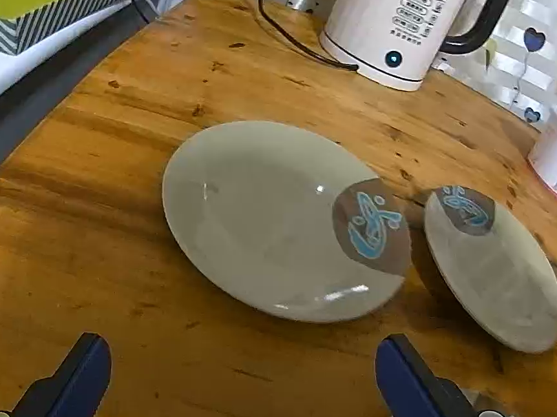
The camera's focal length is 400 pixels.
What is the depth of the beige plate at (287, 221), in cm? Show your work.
Physical size ≈ 14.9 cm
Edge pixels: (168, 162), (403, 279)
Apparent size = √((403 - 168)² + (279 - 162)²) = 263 px
Depth = focal length × physical size / apparent size = 400 × 14.9 / 263 = 22.7 cm
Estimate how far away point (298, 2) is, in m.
0.543
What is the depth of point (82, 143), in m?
0.243
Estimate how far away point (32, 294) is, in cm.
17.2
